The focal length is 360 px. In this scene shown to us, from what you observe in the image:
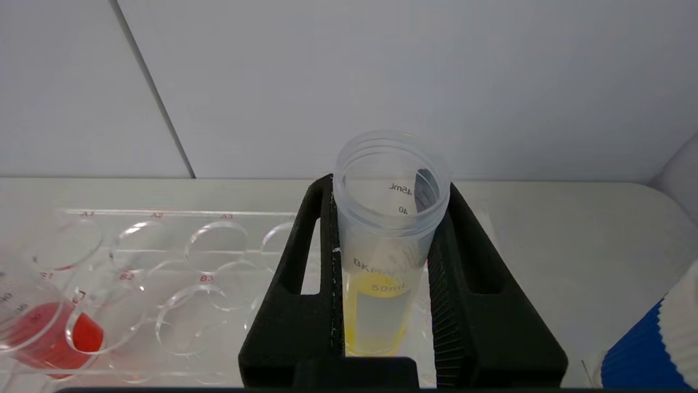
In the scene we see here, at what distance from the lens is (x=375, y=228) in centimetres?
9.9

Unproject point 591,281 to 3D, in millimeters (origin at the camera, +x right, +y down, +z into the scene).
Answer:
(166, 55, 243)

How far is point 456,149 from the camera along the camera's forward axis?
286 millimetres

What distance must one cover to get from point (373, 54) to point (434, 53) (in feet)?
0.128

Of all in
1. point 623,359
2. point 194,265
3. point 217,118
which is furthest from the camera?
point 217,118

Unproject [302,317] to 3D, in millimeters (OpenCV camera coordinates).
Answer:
(-11, 26, 78)

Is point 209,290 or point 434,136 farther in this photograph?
point 434,136

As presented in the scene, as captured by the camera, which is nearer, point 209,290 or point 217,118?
point 209,290

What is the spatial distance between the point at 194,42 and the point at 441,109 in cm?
17.0

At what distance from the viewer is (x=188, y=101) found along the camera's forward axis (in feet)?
0.814

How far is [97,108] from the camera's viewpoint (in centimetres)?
25.1

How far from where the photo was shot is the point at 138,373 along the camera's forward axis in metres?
0.194

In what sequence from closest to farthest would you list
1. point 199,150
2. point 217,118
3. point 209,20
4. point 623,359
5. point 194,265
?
1. point 623,359
2. point 209,20
3. point 194,265
4. point 217,118
5. point 199,150

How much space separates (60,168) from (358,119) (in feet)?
0.834

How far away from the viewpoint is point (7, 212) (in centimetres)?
27.7

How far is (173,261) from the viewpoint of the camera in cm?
23.9

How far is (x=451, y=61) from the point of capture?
231 millimetres

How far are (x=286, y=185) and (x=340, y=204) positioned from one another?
0.203 m

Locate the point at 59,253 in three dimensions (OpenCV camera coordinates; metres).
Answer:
(-0.210, 0.038, 0.253)

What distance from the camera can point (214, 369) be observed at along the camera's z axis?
0.644ft

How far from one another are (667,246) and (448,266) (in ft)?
0.891

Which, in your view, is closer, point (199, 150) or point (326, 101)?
point (326, 101)

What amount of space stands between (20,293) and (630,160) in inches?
16.03
